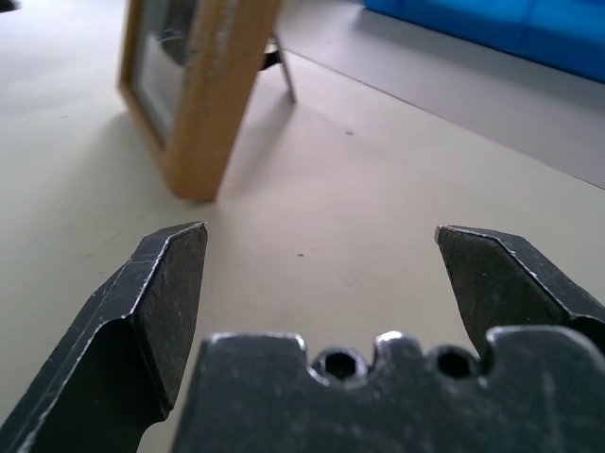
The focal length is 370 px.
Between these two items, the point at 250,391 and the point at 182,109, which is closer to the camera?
the point at 250,391

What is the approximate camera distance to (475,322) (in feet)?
0.277

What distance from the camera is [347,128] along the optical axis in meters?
0.253

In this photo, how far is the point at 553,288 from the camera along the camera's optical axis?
63 millimetres

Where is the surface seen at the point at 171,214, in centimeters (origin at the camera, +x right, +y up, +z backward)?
(-6.3, 0.6, -18.7)

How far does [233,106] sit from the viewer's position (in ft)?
0.548

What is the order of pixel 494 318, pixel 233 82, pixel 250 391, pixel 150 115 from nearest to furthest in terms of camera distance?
1. pixel 250 391
2. pixel 494 318
3. pixel 233 82
4. pixel 150 115

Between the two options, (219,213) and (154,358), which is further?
(219,213)

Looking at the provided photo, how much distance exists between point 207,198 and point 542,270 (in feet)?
0.516

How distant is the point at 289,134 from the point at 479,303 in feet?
0.598

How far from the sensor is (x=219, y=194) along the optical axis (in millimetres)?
198

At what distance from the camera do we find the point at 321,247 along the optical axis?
0.171m

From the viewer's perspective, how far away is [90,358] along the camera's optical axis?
0.054 meters

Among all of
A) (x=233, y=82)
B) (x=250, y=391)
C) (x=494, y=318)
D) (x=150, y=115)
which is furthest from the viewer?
(x=150, y=115)

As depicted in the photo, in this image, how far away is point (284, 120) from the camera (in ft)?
0.834

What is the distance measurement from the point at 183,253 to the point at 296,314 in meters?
0.070

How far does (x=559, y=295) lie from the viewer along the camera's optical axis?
0.061 m

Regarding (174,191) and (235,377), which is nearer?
(235,377)

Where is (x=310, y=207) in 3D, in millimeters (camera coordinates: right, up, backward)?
(7, 10, -193)

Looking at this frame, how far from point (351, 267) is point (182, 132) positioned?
9.8 cm

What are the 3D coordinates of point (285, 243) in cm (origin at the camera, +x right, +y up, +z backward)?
(-0.6, -0.8, -17.3)

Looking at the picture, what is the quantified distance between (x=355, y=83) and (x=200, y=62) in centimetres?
18.0
